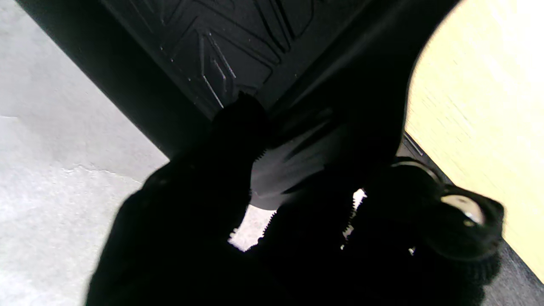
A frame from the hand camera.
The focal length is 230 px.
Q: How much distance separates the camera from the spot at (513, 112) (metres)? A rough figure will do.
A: 0.22 m.
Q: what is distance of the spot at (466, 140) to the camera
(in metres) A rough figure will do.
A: 0.27 m.
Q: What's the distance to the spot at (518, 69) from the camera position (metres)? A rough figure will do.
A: 0.20 m.
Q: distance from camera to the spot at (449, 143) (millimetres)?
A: 283 mm.
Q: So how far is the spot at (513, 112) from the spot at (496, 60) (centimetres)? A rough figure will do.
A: 6 cm.
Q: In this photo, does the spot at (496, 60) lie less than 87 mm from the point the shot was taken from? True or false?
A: False.
